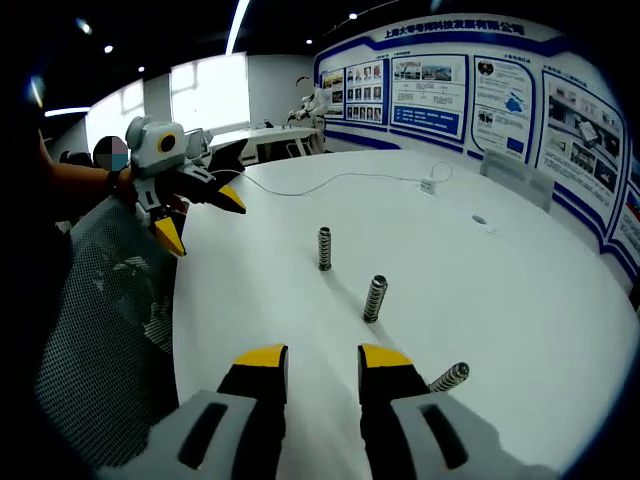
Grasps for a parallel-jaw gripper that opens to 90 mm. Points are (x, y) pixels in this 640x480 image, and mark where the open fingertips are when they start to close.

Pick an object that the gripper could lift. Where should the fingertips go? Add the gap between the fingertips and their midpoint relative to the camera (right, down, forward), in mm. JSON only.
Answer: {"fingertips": [[352, 308], [394, 294]], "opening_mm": 47, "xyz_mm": [49, 52, 195]}

